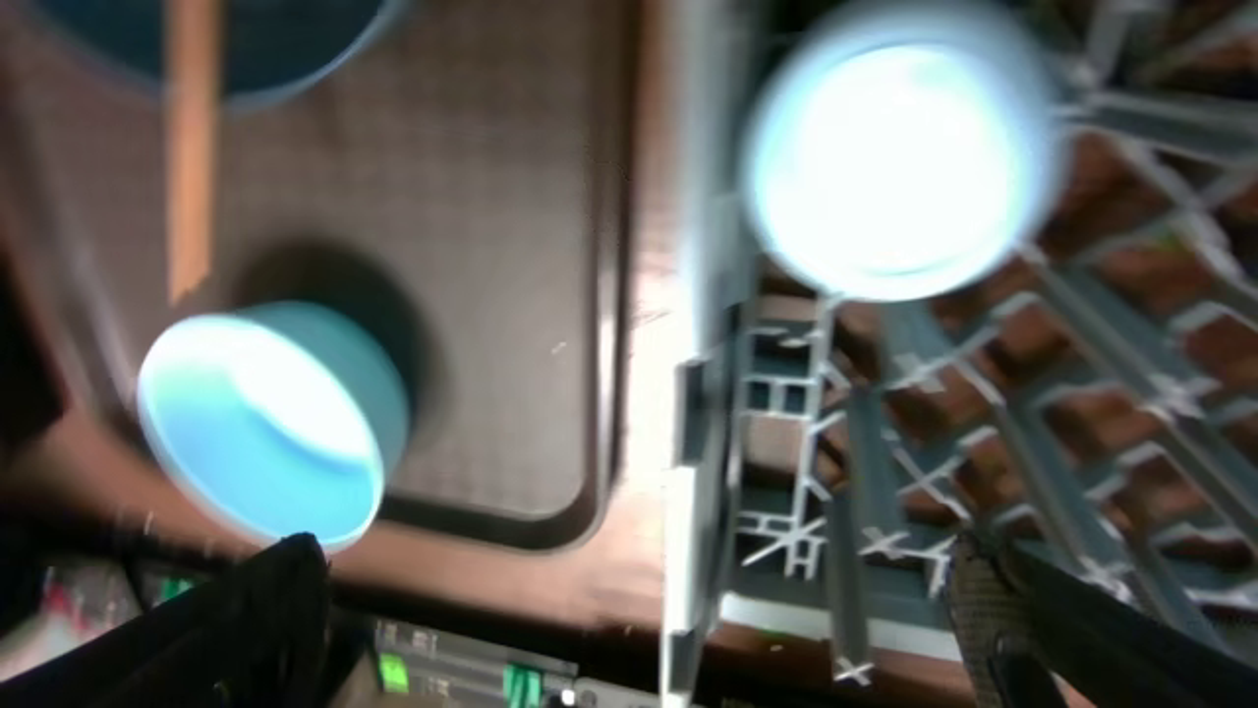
1. From this photo, how wide is the light blue cup near (272, 392) (inches)? Number only.
4.4
2. How do the light blue cup near (272, 392) and the brown tray near (421, 185) compare, which is closer to the camera?
brown tray
